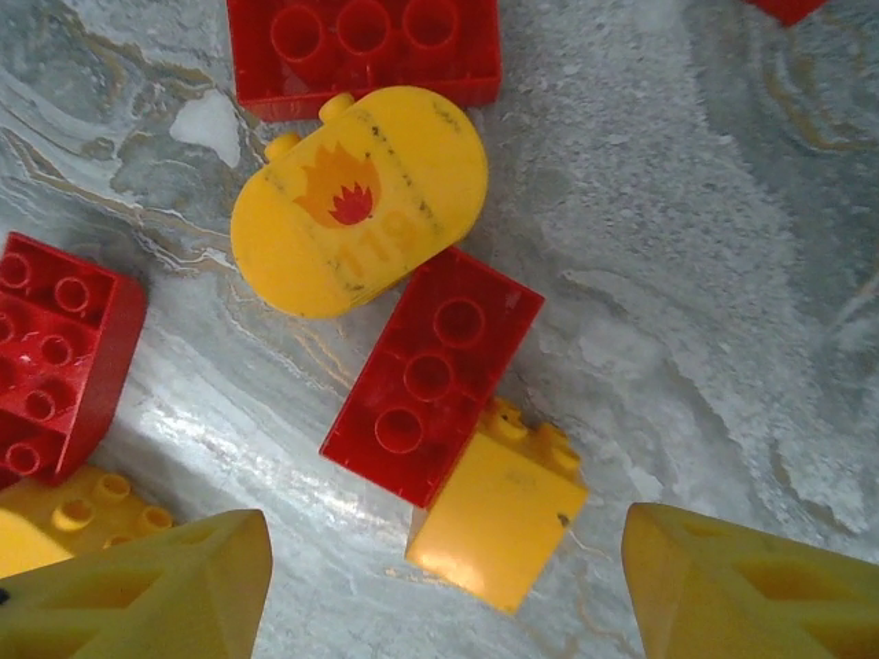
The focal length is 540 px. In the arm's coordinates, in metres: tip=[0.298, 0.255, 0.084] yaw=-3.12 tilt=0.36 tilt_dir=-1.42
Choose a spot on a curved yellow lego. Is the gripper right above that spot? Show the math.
Curved yellow lego: pixel (352, 205)
Where the gripper would land: (453, 464)
Offset right in the image ~ -0.023 m
Offset up in the image ~ 0.063 m
Image right, in the arm's axes = (cos(yaw), sin(yaw)) = (cos(-3.12), sin(-3.12)) = (-1.000, -0.022)
Image up, in the arm's axes = (-sin(yaw), cos(yaw)) = (0.022, -1.000)
Move = offset right * image right + offset up * image up = -0.023 * (-1.000, -0.022) + 0.063 * (0.022, -1.000) = (0.024, -0.062) m
Goal = tip + move = (0.298, 0.255) + (0.024, -0.062) = (0.322, 0.193) m
Length of the move = sqrt(0.024**2 + (-0.062)**2) = 0.066 m
Lined up (within 0.02 m)? 0.066 >= 0.02, so no
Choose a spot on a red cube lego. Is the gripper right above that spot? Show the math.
Red cube lego: pixel (306, 51)
Where the gripper would land: (453, 464)
Offset right in the image ~ -0.035 m
Offset up in the image ~ 0.102 m
Image right, in the arm's axes = (cos(yaw), sin(yaw)) = (cos(-3.12), sin(-3.12)) = (-1.000, -0.022)
Image up, in the arm's axes = (-sin(yaw), cos(yaw)) = (0.022, -1.000)
Move = offset right * image right + offset up * image up = -0.035 * (-1.000, -0.022) + 0.102 * (0.022, -1.000) = (0.037, -0.101) m
Goal = tip + move = (0.298, 0.255) + (0.037, -0.101) = (0.335, 0.154) m
Length of the move = sqrt(0.037**2 + (-0.101)**2) = 0.108 m
Lined up (within 0.02 m)? 0.108 >= 0.02, so no
